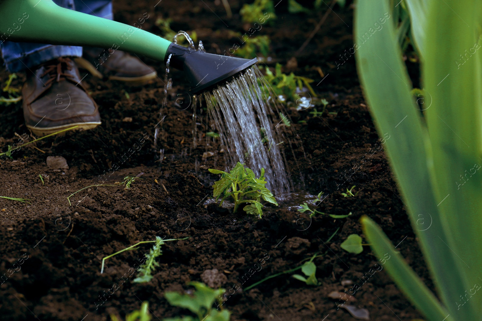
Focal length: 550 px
Operator: What's the depth to pixel <171, 212>? Report lengths in millimetres. Reply in plain English.
Robot: About 690 mm.
Operator: What is the depth value of the brown leather shoe at <115, 66>? Report lengths in millimetres. Reply in plain English.
Robot: 1018 mm or so.
Operator: Quick one: depth of the jeans cuff at <41, 56>? Report lengths in millimetres. Reply in plain English.
Robot: Its depth is about 845 mm.
Operator: I want to know how far pixel <284, 181> is from the camera. Report lengths in millimetres. Reply in plain English.
Robot: Maybe 754 mm.
